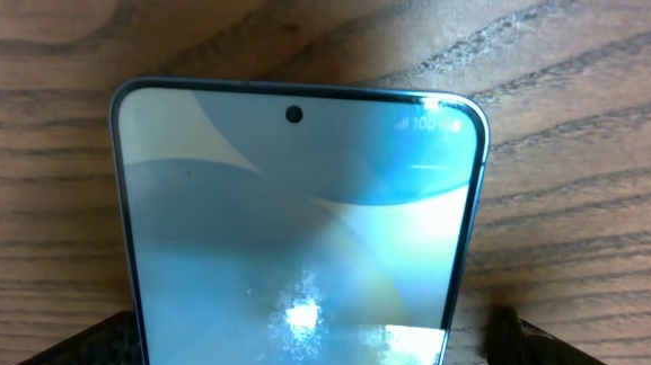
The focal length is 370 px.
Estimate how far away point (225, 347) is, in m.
0.094
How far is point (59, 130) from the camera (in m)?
0.083
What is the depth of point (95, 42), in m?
0.076
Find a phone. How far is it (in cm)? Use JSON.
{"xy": [300, 186], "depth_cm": 7.9}
